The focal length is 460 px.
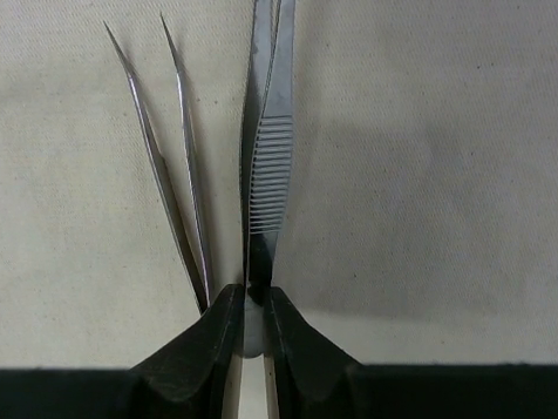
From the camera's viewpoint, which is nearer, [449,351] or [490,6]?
[490,6]

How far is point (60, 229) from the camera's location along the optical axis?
0.474 ft

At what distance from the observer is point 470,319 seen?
153 mm

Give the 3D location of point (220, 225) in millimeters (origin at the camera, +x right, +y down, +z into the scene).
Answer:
(-18, 5, 142)

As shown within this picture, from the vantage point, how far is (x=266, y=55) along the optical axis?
0.120 m

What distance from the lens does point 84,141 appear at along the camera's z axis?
0.132m

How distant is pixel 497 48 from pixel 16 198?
0.468ft

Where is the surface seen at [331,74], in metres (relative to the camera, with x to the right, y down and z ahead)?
(0.013, -0.035, 0.122)

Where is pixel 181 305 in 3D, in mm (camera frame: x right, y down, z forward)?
(-34, 33, 156)

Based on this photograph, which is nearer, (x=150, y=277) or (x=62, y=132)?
(x=62, y=132)

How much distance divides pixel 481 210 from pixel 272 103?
2.66 inches

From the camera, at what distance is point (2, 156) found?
0.441 ft

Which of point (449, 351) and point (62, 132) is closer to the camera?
point (62, 132)

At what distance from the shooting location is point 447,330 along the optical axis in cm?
15.5

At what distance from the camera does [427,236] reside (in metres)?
0.141

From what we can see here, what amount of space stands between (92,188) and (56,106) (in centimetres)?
2.6

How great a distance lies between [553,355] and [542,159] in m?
0.073

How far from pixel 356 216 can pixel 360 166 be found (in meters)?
0.016

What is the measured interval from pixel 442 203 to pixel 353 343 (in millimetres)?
58

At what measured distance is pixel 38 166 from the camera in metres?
0.135

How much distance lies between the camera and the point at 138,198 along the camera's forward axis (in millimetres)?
139
